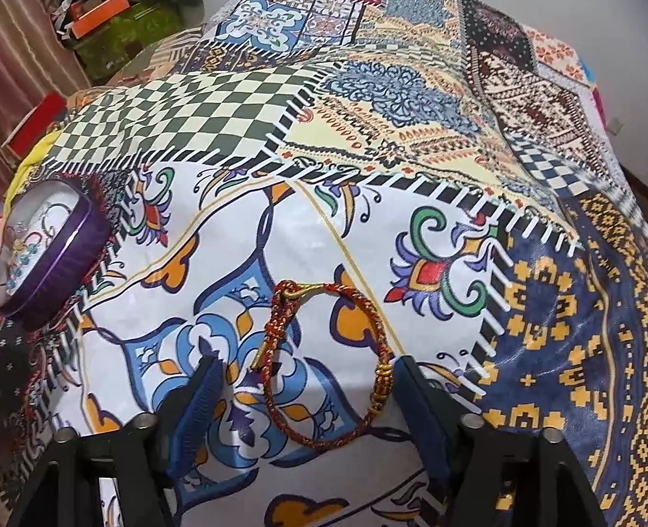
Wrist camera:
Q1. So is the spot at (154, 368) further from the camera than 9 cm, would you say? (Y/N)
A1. Y

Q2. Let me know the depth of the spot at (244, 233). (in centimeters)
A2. about 12.1 cm

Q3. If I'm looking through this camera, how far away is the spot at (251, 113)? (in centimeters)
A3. about 15.3 cm

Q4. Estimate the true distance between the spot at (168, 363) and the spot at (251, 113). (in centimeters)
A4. about 14.0 cm

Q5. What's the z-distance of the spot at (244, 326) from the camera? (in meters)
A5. about 0.119 m

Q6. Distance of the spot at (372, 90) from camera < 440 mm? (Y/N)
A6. Y

